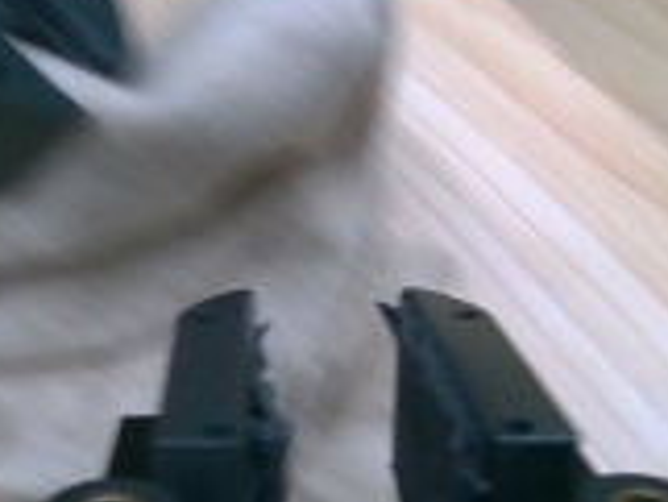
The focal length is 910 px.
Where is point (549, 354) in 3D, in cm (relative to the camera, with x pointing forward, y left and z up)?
(14.9, -3.4, -1.7)

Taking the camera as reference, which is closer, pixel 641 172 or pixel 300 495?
pixel 300 495

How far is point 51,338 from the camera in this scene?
4.74 inches

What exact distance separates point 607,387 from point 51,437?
0.086 meters

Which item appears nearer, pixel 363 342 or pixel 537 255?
pixel 363 342

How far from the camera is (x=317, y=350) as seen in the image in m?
0.125

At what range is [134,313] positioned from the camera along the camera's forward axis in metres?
0.124

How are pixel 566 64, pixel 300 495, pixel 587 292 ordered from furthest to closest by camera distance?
pixel 566 64
pixel 587 292
pixel 300 495

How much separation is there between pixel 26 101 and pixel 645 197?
12.0cm

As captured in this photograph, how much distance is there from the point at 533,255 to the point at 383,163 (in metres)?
0.031

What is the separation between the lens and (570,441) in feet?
0.237

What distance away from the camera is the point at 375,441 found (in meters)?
0.124

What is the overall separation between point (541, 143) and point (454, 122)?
16 mm

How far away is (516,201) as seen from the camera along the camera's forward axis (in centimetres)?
16.4

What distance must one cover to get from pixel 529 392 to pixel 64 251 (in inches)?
2.85

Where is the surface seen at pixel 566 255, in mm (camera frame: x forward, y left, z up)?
(159, -39, -1)

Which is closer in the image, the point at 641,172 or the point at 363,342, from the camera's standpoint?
the point at 363,342

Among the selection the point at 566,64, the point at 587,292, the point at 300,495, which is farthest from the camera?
the point at 566,64

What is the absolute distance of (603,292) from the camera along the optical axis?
0.512 feet

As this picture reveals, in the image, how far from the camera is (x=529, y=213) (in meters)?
0.163

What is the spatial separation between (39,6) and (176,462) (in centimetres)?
4.7

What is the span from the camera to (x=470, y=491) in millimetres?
73

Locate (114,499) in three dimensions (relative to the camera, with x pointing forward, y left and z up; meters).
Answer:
(0.065, 0.016, -0.018)
